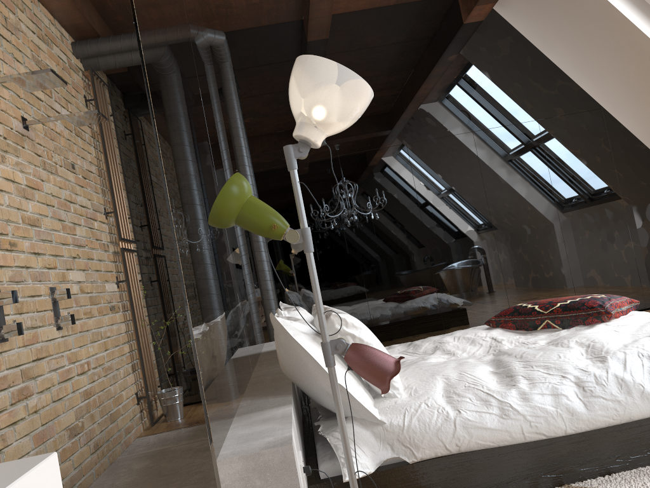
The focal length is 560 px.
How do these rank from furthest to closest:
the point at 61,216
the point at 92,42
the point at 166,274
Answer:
the point at 166,274 > the point at 92,42 > the point at 61,216

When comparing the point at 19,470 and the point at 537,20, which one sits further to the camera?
the point at 537,20

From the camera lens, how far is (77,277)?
3.60m

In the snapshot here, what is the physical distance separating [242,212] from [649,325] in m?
2.14

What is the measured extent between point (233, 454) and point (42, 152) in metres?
2.65

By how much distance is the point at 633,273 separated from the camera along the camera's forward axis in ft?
17.9

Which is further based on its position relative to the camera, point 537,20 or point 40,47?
point 537,20

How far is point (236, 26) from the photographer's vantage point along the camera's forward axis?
529 centimetres

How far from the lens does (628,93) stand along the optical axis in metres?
5.12

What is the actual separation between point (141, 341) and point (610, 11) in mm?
4584

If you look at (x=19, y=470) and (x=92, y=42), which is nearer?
(x=19, y=470)

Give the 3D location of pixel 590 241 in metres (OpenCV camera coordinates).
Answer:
(2.56, -0.02, 5.44)

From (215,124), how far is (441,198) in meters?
2.59

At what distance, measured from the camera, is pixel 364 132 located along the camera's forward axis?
538cm

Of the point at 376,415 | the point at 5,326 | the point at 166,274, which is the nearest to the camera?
the point at 376,415

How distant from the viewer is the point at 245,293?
3389 mm

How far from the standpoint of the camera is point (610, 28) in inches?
184

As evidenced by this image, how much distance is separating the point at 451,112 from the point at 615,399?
3.84 metres

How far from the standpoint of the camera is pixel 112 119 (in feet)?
16.0

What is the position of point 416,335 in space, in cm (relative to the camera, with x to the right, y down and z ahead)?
(86, 86, 528)

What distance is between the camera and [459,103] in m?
5.45

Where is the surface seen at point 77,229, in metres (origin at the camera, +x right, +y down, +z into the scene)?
(-1.66, -0.10, 3.78)

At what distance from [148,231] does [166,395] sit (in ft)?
5.05
